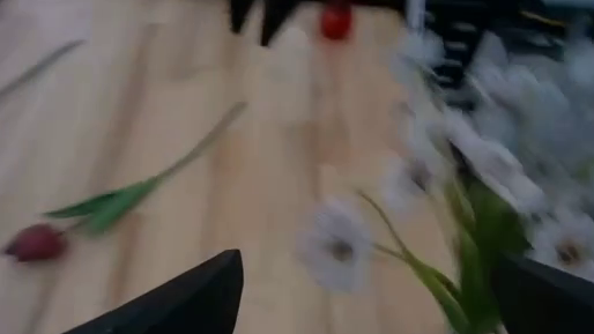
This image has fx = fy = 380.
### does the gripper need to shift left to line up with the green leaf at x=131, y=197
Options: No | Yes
Yes

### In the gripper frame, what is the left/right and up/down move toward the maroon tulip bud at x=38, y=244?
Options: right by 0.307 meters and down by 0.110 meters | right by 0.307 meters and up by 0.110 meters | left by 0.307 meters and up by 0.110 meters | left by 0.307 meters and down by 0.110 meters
left by 0.307 meters and down by 0.110 meters

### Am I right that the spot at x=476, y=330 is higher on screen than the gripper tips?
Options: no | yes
no

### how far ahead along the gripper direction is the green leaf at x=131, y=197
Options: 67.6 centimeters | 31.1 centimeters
31.1 centimeters

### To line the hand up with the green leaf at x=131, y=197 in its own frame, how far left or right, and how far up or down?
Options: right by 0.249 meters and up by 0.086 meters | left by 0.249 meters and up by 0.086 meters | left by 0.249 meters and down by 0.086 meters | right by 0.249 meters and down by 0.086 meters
left by 0.249 meters and down by 0.086 meters

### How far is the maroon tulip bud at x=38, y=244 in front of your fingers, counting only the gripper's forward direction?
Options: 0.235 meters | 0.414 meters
0.235 meters

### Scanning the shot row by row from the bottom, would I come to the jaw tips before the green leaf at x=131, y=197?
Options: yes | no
yes

